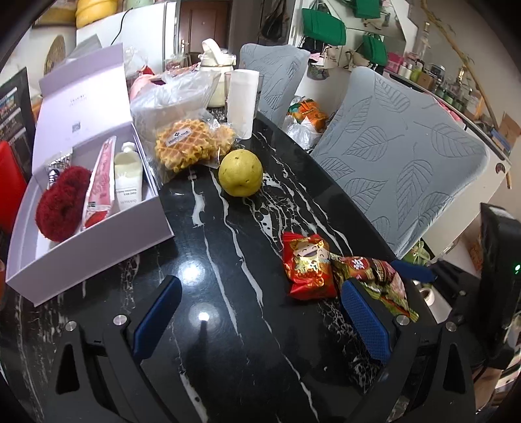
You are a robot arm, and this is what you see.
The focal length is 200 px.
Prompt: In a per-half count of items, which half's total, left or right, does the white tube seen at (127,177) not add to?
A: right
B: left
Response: A

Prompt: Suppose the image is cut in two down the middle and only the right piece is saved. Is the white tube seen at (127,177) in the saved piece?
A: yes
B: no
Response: B

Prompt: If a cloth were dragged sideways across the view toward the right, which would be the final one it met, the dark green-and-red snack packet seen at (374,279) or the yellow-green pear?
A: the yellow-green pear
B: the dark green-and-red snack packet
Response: B

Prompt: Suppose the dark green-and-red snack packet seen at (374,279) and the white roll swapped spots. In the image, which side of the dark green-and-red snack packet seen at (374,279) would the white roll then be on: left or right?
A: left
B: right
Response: B

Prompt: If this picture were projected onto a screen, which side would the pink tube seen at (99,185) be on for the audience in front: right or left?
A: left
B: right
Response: A

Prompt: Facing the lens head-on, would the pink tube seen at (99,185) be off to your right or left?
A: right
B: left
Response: A

